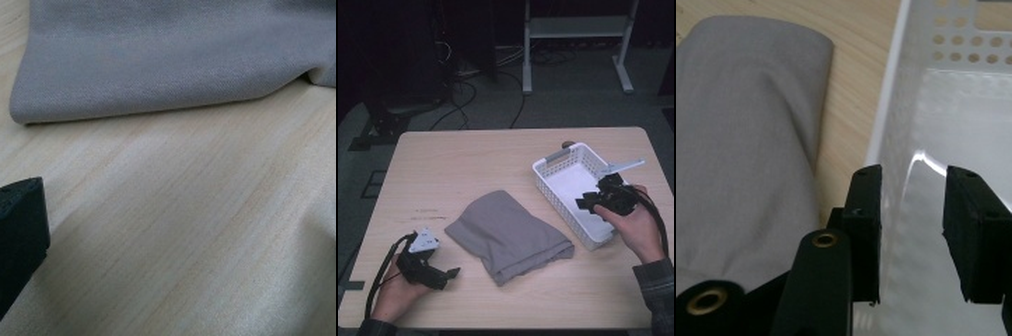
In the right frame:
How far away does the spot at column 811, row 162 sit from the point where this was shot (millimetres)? Around 226 millimetres.
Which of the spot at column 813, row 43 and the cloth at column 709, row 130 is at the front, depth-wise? The cloth at column 709, row 130 is in front.
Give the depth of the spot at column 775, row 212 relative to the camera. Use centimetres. Looks like 18.9 centimetres.
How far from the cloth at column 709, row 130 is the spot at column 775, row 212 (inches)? Best guess: 3.0 inches.
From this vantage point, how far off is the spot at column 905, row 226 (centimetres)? Roughly 19.7 centimetres from the viewpoint.
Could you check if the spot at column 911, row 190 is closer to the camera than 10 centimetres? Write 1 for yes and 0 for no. 0
